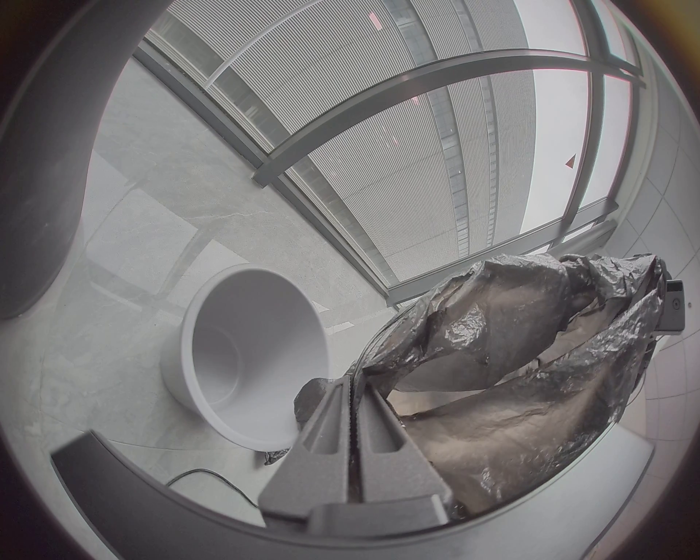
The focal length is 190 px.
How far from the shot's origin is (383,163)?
72.9 cm

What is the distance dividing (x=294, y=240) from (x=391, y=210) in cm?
53.8

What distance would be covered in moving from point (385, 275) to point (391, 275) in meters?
0.044

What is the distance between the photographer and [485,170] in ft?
2.495

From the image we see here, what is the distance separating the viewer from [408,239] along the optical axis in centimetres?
114.7

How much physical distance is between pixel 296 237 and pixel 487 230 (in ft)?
4.185

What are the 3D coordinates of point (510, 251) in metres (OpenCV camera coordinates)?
(1.233, -0.225, 1.187)

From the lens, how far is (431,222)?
1048 mm

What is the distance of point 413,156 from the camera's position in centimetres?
70.6

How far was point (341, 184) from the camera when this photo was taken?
79.3 cm

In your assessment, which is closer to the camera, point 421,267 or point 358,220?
point 358,220

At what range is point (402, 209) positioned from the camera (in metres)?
0.950

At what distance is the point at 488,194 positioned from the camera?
887 mm

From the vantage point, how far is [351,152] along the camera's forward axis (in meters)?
0.675

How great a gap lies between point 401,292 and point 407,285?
0.076 metres

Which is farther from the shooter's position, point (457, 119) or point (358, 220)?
point (358, 220)

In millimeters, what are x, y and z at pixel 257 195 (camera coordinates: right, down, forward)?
(-332, -304, 593)

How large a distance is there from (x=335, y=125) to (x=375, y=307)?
1.092 m

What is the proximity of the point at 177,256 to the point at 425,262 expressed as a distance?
4.672ft

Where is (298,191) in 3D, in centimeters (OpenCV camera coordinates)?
(-23.5, -39.3, 77.1)

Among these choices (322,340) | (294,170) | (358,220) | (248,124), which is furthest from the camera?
(358,220)

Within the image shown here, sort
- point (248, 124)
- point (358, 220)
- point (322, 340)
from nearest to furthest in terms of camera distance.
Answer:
point (322, 340)
point (248, 124)
point (358, 220)
